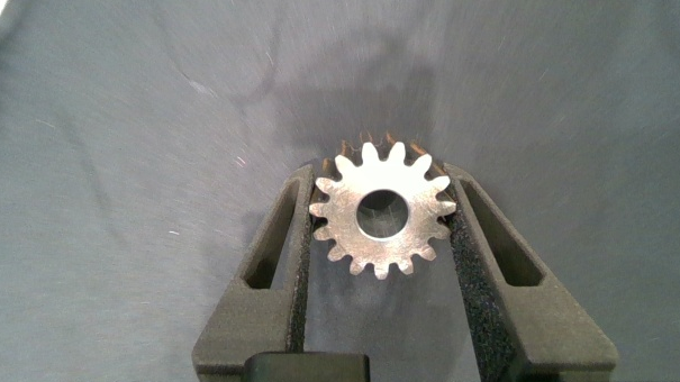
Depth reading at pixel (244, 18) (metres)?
About 0.13 meters
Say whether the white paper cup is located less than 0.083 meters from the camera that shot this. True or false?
Not in frame
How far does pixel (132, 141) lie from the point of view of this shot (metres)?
About 0.14 meters
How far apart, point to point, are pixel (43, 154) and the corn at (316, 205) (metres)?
No corn in view
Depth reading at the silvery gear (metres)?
About 0.12 meters
